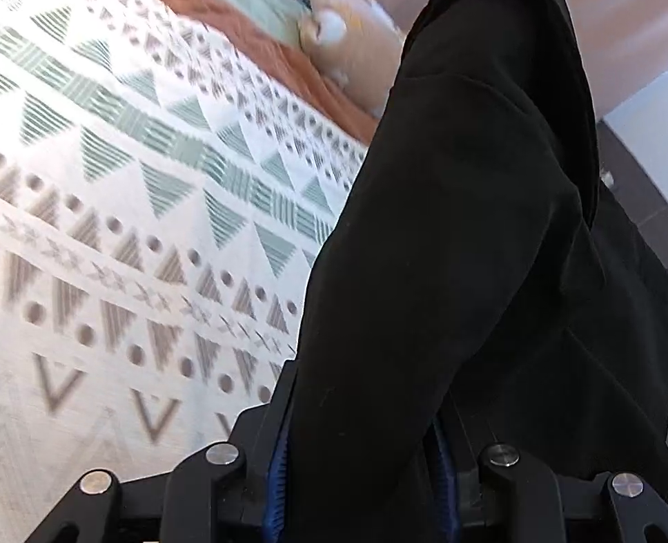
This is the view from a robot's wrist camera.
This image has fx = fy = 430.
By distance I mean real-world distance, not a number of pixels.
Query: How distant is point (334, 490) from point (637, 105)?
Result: 93.0 inches
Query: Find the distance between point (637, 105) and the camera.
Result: 64.7 inches
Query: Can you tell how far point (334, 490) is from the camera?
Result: 3.6 inches
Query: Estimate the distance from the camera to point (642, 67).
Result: 57.9 inches
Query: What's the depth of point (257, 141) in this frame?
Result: 22.6 inches
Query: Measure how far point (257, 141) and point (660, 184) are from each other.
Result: 72.7 inches
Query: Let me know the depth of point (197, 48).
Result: 22.6 inches
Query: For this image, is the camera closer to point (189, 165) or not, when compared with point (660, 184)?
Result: yep
